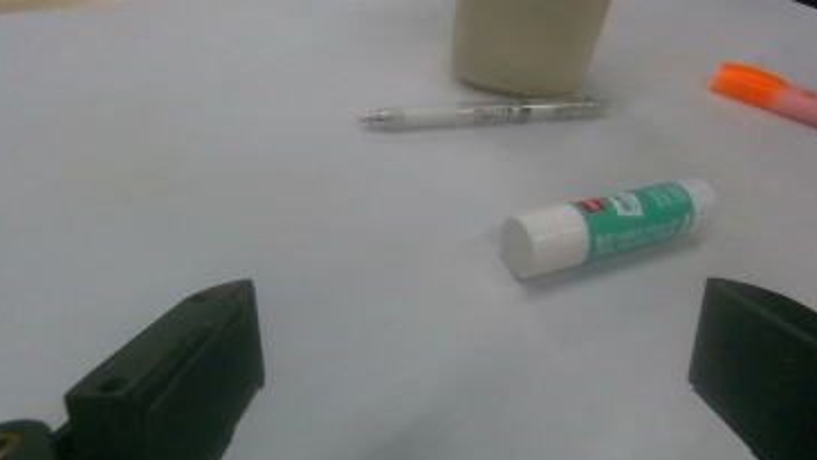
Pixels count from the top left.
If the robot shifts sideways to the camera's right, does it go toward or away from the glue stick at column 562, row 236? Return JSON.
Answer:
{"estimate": "toward"}
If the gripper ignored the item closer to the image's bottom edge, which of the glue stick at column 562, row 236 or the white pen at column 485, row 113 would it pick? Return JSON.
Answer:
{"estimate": "the white pen"}
